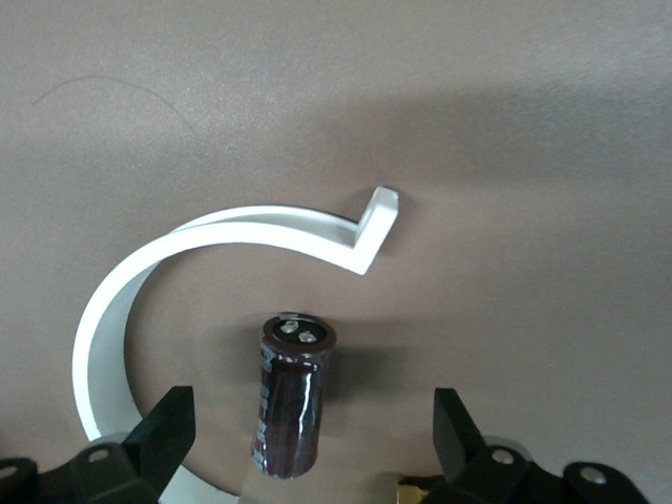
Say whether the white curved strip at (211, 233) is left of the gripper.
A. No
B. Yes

B

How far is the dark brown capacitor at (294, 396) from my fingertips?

16 millimeters.

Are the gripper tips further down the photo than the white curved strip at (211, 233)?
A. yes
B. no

A

